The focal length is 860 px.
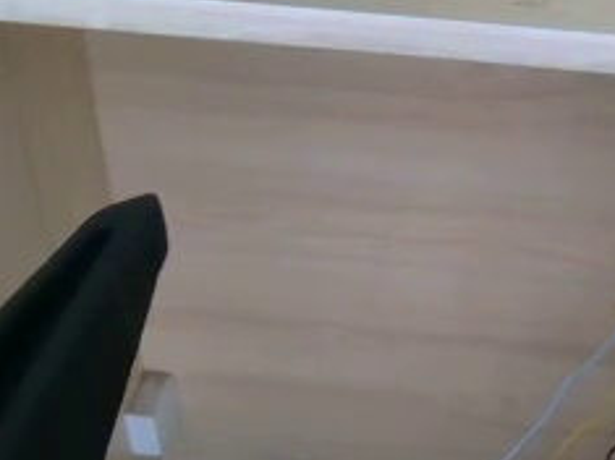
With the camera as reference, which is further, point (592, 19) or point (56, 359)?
point (592, 19)

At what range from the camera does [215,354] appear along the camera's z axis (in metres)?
1.158

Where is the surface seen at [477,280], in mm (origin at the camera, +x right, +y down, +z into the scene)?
(203, 62, 1004)

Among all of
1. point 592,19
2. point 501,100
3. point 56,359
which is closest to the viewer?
point 56,359

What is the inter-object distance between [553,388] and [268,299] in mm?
384

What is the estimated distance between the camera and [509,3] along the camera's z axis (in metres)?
0.383

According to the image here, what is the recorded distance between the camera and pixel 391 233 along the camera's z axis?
986mm

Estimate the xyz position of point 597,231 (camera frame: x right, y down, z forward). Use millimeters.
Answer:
(325, 3, 929)

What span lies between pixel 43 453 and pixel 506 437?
1.131 m

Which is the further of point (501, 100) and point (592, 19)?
point (501, 100)

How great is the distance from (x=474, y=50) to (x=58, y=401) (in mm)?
303

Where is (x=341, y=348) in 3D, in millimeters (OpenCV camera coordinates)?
(47, 155, 1109)

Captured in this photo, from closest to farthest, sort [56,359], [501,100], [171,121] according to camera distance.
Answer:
[56,359]
[501,100]
[171,121]

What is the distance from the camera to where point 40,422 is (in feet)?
0.305

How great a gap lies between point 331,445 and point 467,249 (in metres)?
0.408

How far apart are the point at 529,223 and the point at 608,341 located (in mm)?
200

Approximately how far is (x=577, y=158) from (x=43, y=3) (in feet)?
2.068

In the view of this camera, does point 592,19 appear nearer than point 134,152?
Yes

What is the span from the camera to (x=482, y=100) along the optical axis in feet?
2.845

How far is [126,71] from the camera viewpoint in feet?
3.037

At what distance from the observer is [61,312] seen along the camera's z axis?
10.8 centimetres

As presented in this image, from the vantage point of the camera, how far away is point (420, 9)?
37.5 cm

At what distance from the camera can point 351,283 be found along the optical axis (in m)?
1.039
